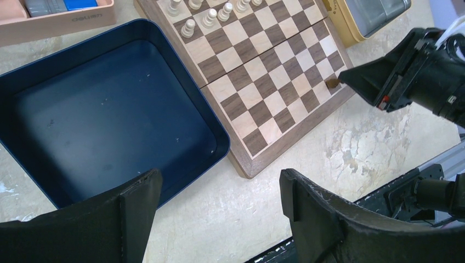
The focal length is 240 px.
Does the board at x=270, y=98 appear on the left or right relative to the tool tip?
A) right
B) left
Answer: A)
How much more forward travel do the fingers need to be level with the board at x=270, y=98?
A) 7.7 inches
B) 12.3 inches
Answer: A)
